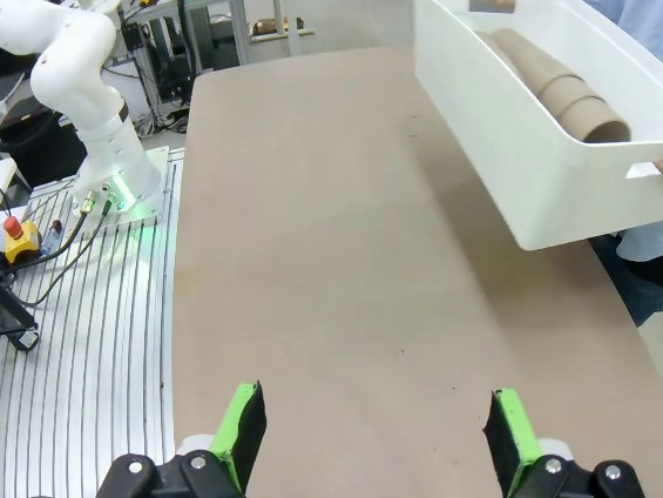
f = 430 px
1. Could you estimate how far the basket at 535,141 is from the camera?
Approximately 0.296 metres.
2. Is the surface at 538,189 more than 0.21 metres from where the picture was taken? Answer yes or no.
yes
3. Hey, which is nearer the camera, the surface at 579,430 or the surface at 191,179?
Pretty sure it's the surface at 579,430.
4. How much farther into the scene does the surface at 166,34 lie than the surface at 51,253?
1.505 metres farther.
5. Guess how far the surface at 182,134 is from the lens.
Looks like 2.326 metres.
